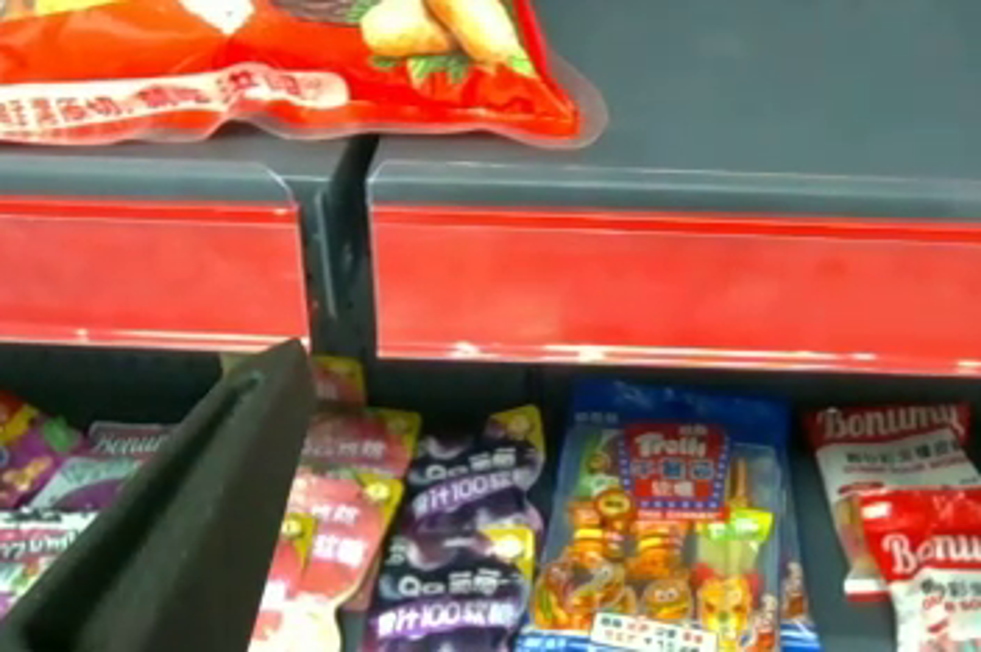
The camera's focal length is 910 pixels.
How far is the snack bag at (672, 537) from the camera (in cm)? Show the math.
True size ≈ 12.2 cm
Edges: (556, 518), (779, 555)
Size in the image = √((779 − 556)² + (555 − 518)²) = 226 px
Distance from the camera = focal length × true size / size in the image = 910 × 12.2 / 226 = 49.1 cm
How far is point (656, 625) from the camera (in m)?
0.462
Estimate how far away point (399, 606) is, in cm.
47.9
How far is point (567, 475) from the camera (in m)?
0.519
